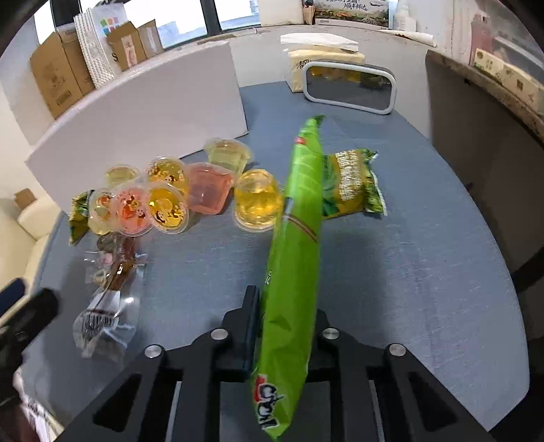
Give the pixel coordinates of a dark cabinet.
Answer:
(472, 151)

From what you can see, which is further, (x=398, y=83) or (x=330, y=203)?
(x=398, y=83)

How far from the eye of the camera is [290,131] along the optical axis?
0.250 m

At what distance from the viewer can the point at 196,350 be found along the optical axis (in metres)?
0.065

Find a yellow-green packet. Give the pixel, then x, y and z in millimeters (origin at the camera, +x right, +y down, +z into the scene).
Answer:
(350, 183), at (57, -28, 150)

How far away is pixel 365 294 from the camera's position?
12.3cm

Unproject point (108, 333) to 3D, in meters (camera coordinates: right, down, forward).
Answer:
(-0.123, 0.081, 0.111)

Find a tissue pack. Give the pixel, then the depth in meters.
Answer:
[321, 55], 0.277 meters

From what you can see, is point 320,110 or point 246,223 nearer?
point 246,223

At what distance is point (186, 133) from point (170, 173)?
71mm

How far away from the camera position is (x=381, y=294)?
0.397ft

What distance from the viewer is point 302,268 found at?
7.3cm

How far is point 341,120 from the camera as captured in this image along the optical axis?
0.258 m

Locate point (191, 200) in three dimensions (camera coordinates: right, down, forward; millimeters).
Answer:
(-63, -16, 163)

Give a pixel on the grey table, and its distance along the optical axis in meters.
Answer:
[401, 274], 0.126 meters

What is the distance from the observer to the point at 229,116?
0.751ft

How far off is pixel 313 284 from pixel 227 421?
100mm

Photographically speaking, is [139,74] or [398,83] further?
[398,83]

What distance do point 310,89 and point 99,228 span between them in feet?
1.082

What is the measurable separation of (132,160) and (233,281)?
196 mm

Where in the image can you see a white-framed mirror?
(350, 87)

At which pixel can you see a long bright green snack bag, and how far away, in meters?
[297, 239], 0.076 meters

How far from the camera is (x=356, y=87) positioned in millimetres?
251
